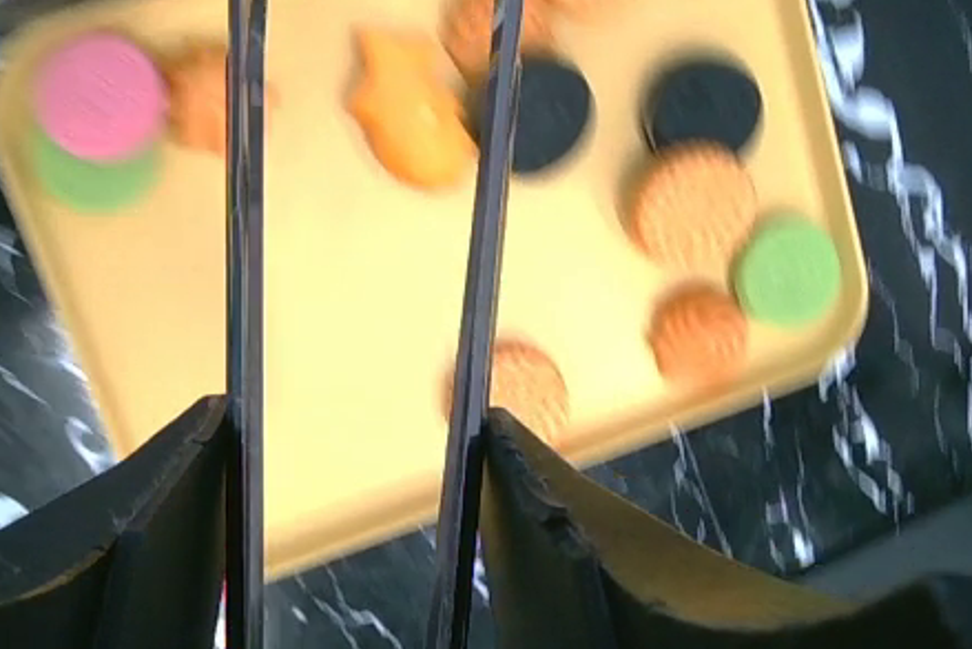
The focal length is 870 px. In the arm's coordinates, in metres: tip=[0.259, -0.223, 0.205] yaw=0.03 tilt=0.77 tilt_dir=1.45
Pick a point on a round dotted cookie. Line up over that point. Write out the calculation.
Round dotted cookie: pixel (691, 202)
Going straight down, the gripper lands at: (294, 305)
Gap right in the image ≈ 0.150 m
Gap up in the image ≈ 0.042 m
Image right, in the arm's axes = (cos(yaw), sin(yaw)) = (cos(0.03), sin(0.03)) = (1.000, 0.030)
Image up, in the arm's axes = (-sin(yaw), cos(yaw)) = (-0.030, 1.000)
Move = gap right × image right + gap up × image up = 0.150 × (1.000, 0.030) + 0.042 × (-0.030, 1.000) = (0.149, 0.046) m
Goal = tip + move = (0.259, -0.223) + (0.149, 0.046) = (0.408, -0.177) m
Distance to move = √(0.149² + 0.046²) = 0.156 m
Lined up to begin with (within 0.02 m)? 0.156 ≥ 0.02, so no
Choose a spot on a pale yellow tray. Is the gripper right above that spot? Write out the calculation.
Pale yellow tray: pixel (368, 251)
Going straight down, the gripper lands at: (294, 305)
Gap right in the image ≈ 0.029 m
Gap up in the image ≈ 0.021 m
Image right, in the arm's axes = (cos(yaw), sin(yaw)) = (cos(0.03), sin(0.03)) = (1.000, 0.030)
Image up, in the arm's axes = (-sin(yaw), cos(yaw)) = (-0.030, 1.000)
Move = gap right × image right + gap up × image up = 0.029 × (1.000, 0.030) + 0.021 × (-0.030, 1.000) = (0.028, 0.022) m
Goal = tip + move = (0.259, -0.223) + (0.028, 0.022) = (0.287, -0.201) m
Distance to move = √(0.028² + 0.022²) = 0.036 m
Lined up (within 0.02 m)? 0.036 ≥ 0.02, so no
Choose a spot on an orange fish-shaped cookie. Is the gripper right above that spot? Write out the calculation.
Orange fish-shaped cookie: pixel (406, 111)
Going straight down, the gripper lands at: (294, 305)
Gap right in the image ≈ 0.040 m
Gap up in the image ≈ 0.073 m
Image right, in the arm's axes = (cos(yaw), sin(yaw)) = (cos(0.03), sin(0.03)) = (1.000, 0.030)
Image up, in the arm's axes = (-sin(yaw), cos(yaw)) = (-0.030, 1.000)
Move = gap right × image right + gap up × image up = 0.040 × (1.000, 0.030) + 0.073 × (-0.030, 1.000) = (0.038, 0.074) m
Goal = tip + move = (0.259, -0.223) + (0.038, 0.074) = (0.297, -0.149) m
Distance to move = √(0.038² + 0.074²) = 0.083 m
Lined up (within 0.02 m)? 0.083 ≥ 0.02, so no
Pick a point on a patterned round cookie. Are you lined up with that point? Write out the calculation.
Patterned round cookie: pixel (698, 324)
Going straight down, the gripper lands at: (294, 305)
Gap right in the image ≈ 0.160 m
Gap up in the image ≈ -0.007 m
Image right, in the arm's axes = (cos(yaw), sin(yaw)) = (cos(0.03), sin(0.03)) = (1.000, 0.030)
Image up, in the arm's axes = (-sin(yaw), cos(yaw)) = (-0.030, 1.000)
Move = gap right × image right + gap up × image up = 0.160 × (1.000, 0.030) + (-0.007) × (-0.030, 1.000) = (0.160, -0.002) m
Goal = tip + move = (0.259, -0.223) + (0.160, -0.002) = (0.419, -0.225) m
Distance to move = √(0.160² + (-0.002)²) = 0.160 m
Lined up (within 0.02 m)? 0.160 ≥ 0.02, so no
